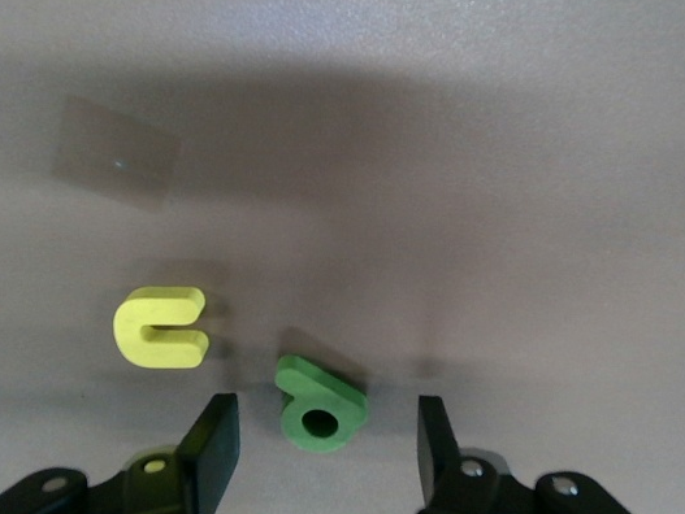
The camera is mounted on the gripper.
In this photo, does the spot at (102, 216) lie less than 9in from the point the shot was taken from? Answer in JSON.
=> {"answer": true}
The spot at (233, 373) to the spot at (102, 216), how far in inches? Answer in JSON.
=> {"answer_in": 2.4}
The spot at (304, 34) nearer to the lens than the spot at (83, 322)? Answer in JSON.
=> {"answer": true}
depth of the spot at (233, 373)
Measure in inches. Answer in JSON.
=> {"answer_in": 6.3}
How far is the spot at (304, 34) away from the spot at (52, 7) in inches? Answer in JSON.
=> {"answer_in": 2.4}
Does the spot at (52, 7) appear deeper in the image than the spot at (654, 426)? Answer in JSON.
=> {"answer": false}
